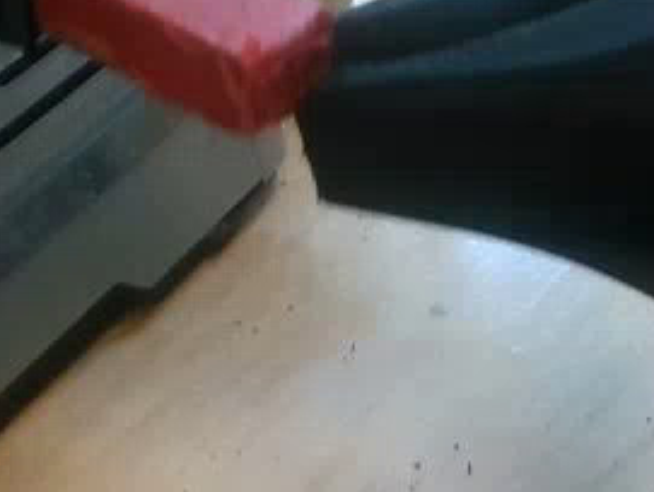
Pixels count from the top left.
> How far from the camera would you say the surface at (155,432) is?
36.4 centimetres
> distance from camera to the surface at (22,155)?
35.6 centimetres
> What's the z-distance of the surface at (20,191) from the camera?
34.9 centimetres
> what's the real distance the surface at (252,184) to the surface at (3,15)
16.2 centimetres
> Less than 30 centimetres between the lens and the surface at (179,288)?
no
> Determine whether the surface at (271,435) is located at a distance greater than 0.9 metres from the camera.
no
